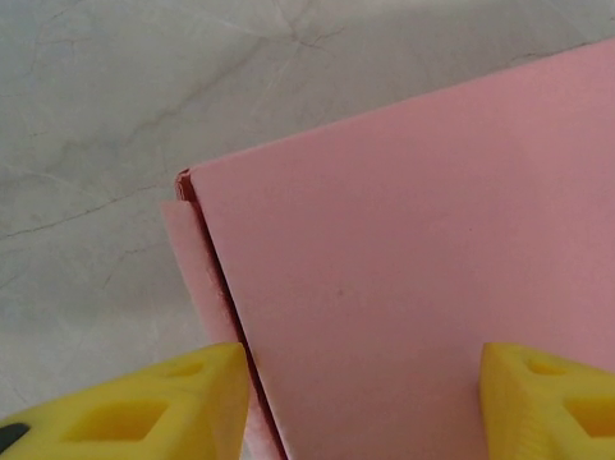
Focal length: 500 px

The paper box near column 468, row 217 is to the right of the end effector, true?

Yes.

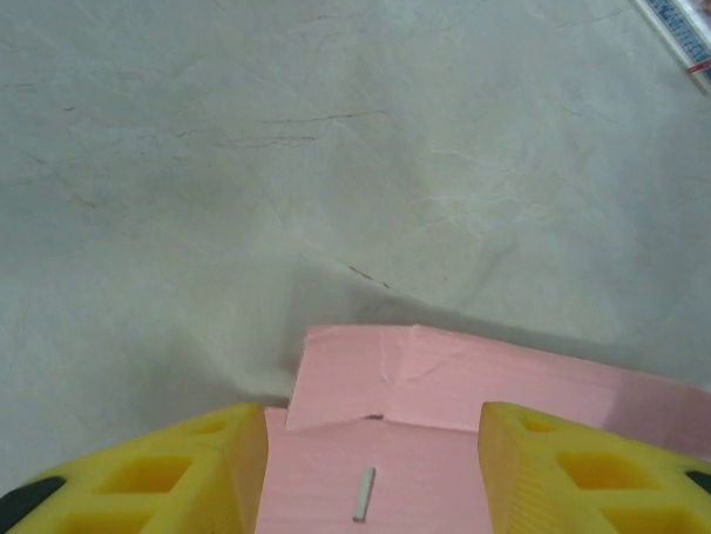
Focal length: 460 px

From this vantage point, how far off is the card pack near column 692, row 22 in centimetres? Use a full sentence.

Seen from the camera, the card pack near column 692, row 22 lies at a depth of 21.0cm.

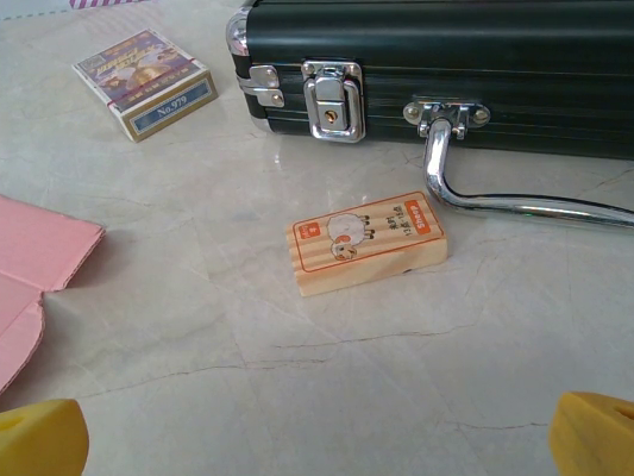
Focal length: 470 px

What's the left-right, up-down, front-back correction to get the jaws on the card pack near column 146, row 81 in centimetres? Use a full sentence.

My fingers reach the card pack near column 146, row 81 once I move 10.0cm to the left, 3.8cm up and 22.4cm forward.

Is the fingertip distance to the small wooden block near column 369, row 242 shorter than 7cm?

No.

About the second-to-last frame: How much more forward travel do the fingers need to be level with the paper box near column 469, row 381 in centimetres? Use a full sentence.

Along where the gripper points, the separation between its tips and the paper box near column 469, row 381 is 7.6cm.

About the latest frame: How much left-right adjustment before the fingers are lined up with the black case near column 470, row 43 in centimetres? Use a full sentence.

To be in line with the black case near column 470, row 43, the fingertips should slide 6.0cm to the right.

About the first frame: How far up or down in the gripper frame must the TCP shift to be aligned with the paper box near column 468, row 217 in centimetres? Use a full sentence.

The gripper's vertical error to the paper box near column 468, row 217, expressed in its own frame, is 1.7cm up.

